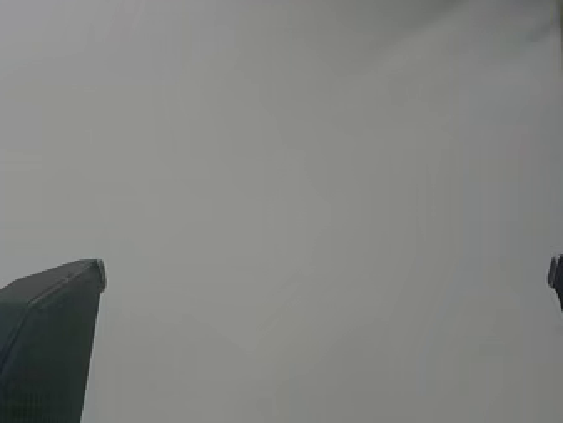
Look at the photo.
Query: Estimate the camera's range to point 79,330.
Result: Roughly 87mm.
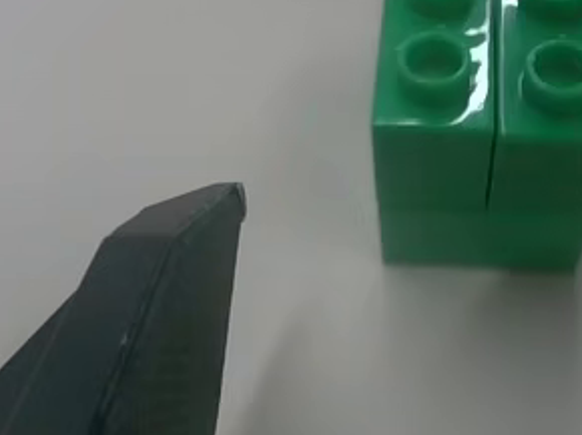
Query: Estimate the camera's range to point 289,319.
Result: Roughly 122mm.
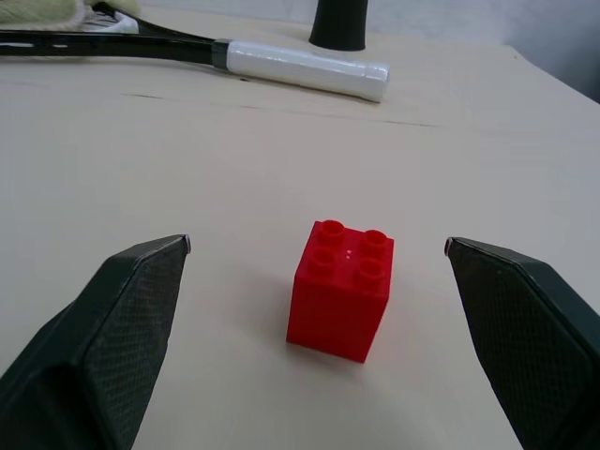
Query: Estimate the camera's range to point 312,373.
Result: Roughly 129mm.
